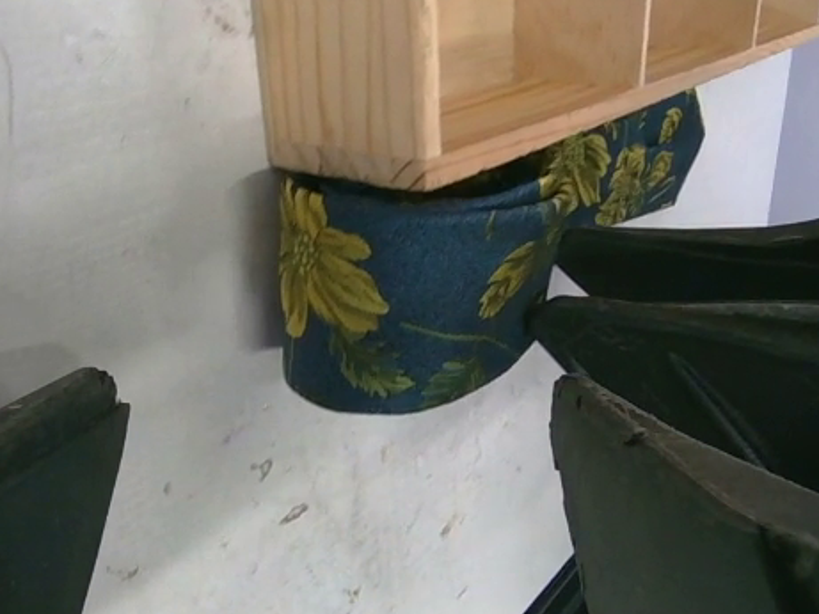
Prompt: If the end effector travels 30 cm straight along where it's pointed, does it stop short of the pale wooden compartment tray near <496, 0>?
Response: No

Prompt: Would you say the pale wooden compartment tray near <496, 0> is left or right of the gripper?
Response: right

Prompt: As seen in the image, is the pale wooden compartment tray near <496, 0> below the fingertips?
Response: No

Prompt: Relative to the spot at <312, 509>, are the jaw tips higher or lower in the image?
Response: Higher

